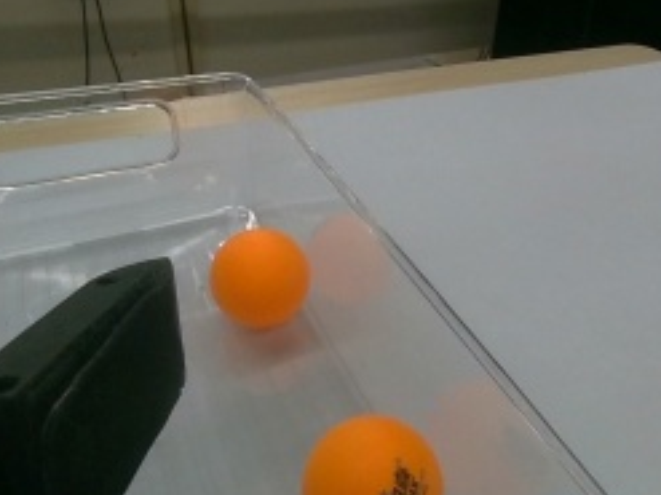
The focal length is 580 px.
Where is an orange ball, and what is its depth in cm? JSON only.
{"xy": [373, 477], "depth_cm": 15.0}
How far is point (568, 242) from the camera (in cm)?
31.7
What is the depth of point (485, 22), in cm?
180.9
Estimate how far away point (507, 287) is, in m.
0.28
